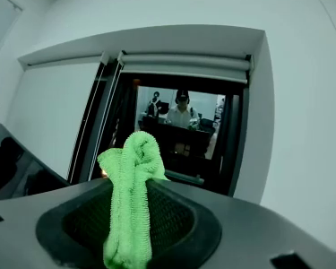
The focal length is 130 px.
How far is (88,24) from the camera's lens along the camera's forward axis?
578 millimetres

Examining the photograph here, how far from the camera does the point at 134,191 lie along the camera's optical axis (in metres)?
0.093

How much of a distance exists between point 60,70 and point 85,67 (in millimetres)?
305

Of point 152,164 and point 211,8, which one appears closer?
point 152,164

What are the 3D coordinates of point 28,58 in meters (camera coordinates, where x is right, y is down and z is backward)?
(-1.410, -0.766, -0.764)

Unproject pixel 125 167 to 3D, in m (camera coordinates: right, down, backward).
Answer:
(-0.029, 0.024, -0.092)

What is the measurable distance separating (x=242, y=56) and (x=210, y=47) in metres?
0.170

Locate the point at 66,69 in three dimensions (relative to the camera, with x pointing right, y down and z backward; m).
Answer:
(-0.756, -0.488, -0.756)

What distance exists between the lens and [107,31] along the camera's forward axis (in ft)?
1.738

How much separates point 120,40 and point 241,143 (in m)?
0.797

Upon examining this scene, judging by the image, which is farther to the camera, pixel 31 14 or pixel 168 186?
pixel 31 14

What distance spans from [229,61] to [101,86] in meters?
0.762

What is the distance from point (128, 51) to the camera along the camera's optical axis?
68.3 cm

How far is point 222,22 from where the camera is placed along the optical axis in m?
0.440

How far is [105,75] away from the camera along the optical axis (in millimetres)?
768

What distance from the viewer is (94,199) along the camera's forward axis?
67 millimetres

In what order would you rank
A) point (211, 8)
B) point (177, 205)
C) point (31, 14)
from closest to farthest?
1. point (177, 205)
2. point (211, 8)
3. point (31, 14)

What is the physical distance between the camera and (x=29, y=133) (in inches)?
29.69

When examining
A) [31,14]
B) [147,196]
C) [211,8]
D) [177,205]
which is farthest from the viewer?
[31,14]

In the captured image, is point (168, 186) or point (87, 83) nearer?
point (168, 186)

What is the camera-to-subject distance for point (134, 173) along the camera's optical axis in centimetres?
9.4

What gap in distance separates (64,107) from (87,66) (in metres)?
0.332

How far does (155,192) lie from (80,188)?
0.157ft
